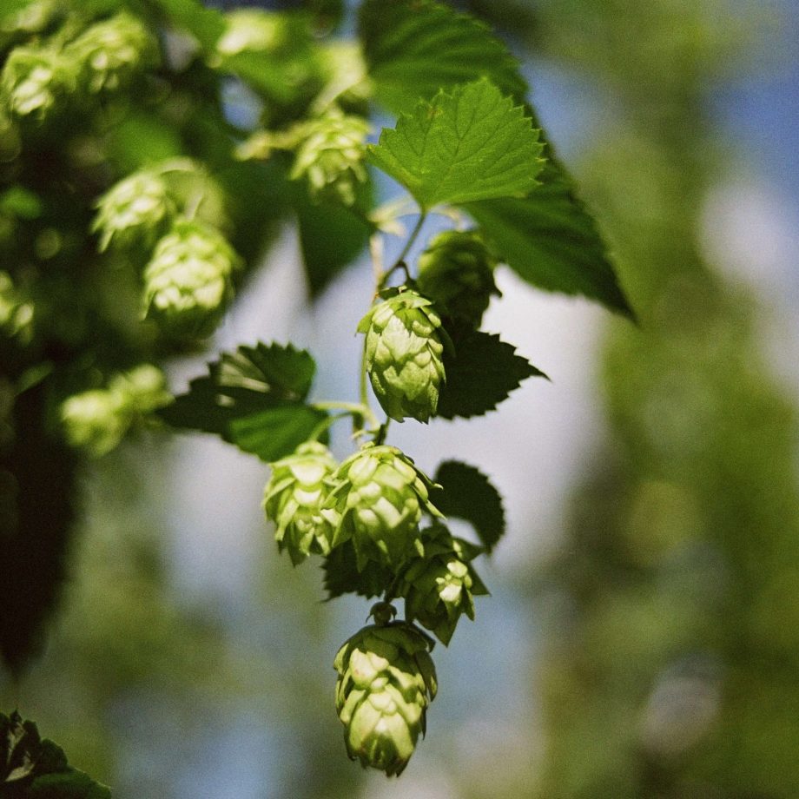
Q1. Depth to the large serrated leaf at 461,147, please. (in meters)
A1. 0.315

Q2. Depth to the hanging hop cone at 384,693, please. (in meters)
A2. 0.290

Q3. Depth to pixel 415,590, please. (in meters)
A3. 0.300

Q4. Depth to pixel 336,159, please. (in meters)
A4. 0.373

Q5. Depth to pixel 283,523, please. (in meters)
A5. 0.315

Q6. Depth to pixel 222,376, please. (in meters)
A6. 0.386

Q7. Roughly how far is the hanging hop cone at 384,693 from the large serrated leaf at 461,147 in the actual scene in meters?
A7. 0.142

